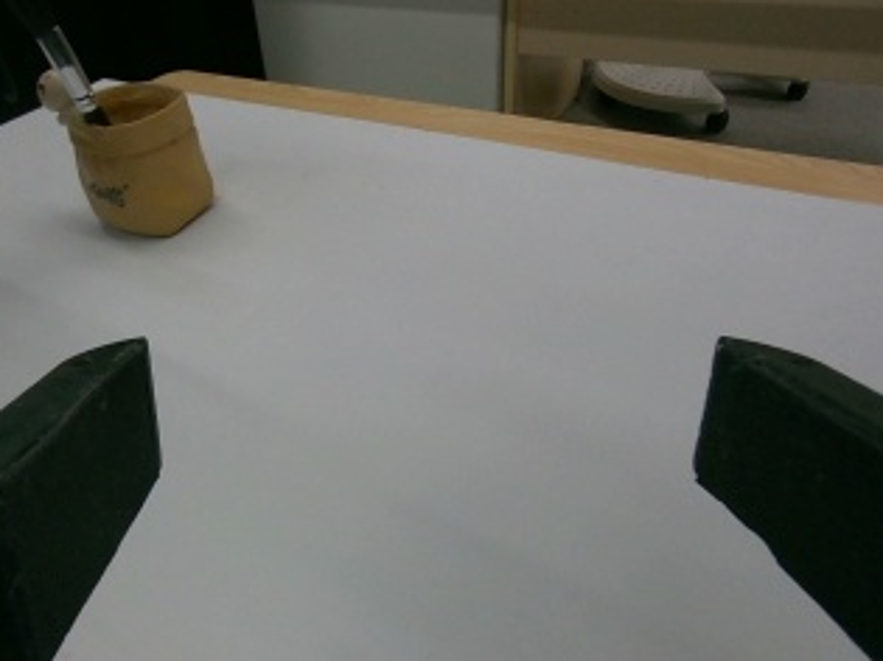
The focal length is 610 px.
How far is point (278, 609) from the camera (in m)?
0.20
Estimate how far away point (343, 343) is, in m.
0.30
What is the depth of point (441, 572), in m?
0.21
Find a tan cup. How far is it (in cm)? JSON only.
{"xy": [138, 155], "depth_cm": 35.9}
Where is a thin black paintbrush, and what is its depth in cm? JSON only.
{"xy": [40, 21], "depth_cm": 31.8}
